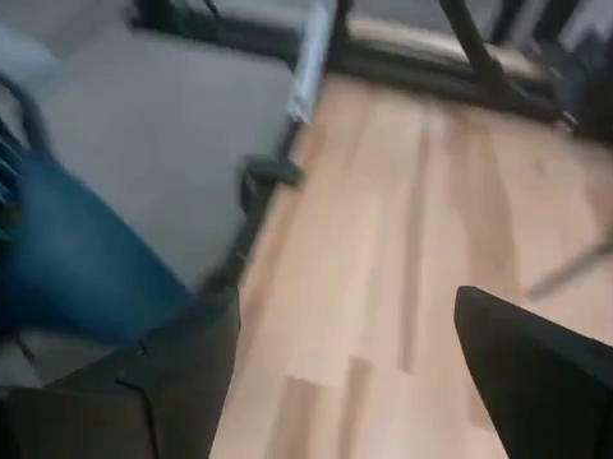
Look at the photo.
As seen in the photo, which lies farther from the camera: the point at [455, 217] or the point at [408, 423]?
The point at [455, 217].
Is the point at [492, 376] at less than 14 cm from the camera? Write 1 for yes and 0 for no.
1
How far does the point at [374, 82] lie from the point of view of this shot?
Around 54.5 cm.
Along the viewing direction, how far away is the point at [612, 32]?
Around 46.9 cm.
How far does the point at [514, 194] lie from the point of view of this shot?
Around 43.7 cm.
